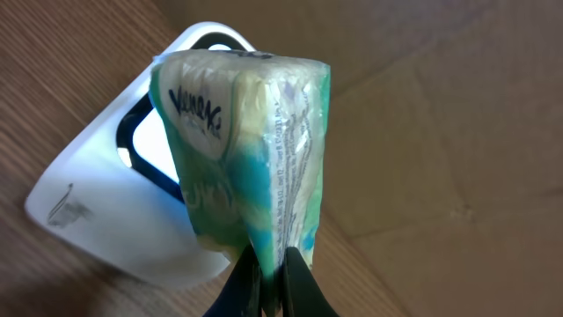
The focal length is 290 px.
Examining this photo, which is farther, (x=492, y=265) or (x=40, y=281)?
(x=492, y=265)

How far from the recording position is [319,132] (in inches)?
3.20

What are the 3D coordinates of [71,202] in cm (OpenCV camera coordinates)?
(-8.7, 1.9, 11.9)

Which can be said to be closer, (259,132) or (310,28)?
(259,132)

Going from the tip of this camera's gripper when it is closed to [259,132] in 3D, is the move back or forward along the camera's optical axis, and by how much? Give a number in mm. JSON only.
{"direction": "back", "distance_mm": 32}

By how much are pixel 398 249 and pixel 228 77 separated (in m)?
0.305

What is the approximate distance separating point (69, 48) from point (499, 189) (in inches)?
12.85

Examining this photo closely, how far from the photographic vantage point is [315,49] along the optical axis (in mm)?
221

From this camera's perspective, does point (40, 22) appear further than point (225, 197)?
Yes

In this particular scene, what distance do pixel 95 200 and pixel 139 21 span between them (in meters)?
0.169

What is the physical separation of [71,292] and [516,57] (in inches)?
10.97

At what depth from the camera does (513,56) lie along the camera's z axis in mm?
172

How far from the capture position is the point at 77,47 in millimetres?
184

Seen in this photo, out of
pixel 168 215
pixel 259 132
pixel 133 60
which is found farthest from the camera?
pixel 133 60

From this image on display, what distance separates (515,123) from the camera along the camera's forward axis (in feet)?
0.633

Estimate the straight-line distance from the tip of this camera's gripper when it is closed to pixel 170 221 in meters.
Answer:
0.058

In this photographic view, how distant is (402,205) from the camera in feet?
0.891

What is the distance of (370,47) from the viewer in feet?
0.666

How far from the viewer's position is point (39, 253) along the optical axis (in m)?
0.136

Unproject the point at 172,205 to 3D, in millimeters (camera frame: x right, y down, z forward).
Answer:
(-47, 21, 126)

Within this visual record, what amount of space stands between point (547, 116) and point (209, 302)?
249 mm

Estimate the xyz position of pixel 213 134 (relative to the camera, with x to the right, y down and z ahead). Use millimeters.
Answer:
(-16, -6, 71)

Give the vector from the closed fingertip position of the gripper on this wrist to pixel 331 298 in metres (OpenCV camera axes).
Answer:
(0.047, 0.093, 0.161)

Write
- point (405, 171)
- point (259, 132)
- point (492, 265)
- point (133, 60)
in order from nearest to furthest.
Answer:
1. point (259, 132)
2. point (133, 60)
3. point (405, 171)
4. point (492, 265)

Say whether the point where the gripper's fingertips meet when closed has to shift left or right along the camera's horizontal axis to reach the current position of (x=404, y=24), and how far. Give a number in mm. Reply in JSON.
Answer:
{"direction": "right", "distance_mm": 82}

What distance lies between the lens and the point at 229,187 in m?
0.076

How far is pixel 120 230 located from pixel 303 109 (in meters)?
0.106
